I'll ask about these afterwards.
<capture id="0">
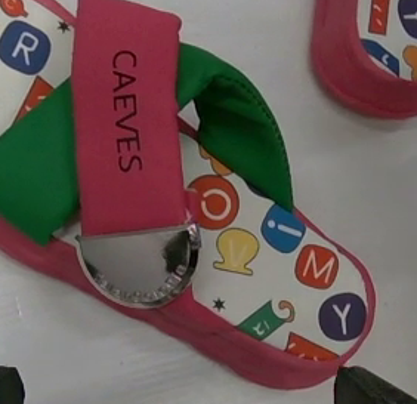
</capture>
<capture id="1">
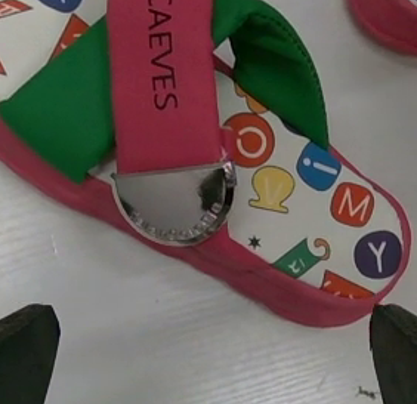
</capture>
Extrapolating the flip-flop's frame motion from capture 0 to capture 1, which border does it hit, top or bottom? top
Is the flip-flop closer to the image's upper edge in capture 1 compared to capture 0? yes
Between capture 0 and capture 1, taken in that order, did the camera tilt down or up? down
